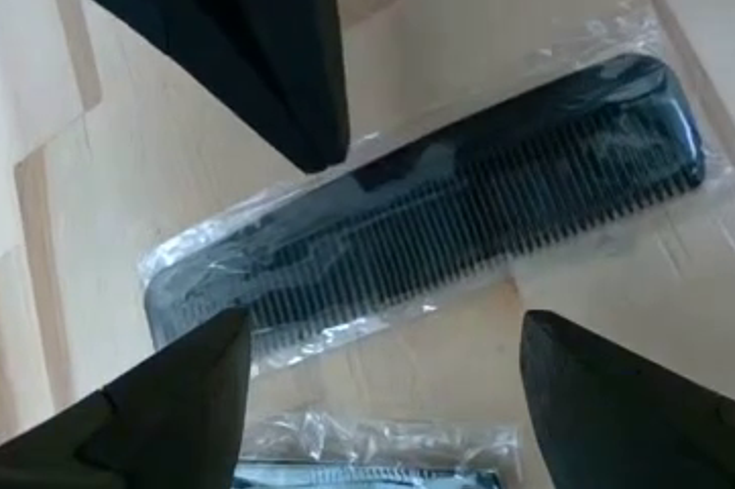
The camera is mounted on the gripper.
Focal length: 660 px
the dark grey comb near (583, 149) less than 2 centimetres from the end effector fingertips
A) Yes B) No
B
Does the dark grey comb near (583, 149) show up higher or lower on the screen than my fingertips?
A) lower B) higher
B
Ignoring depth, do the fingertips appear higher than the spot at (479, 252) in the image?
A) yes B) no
B
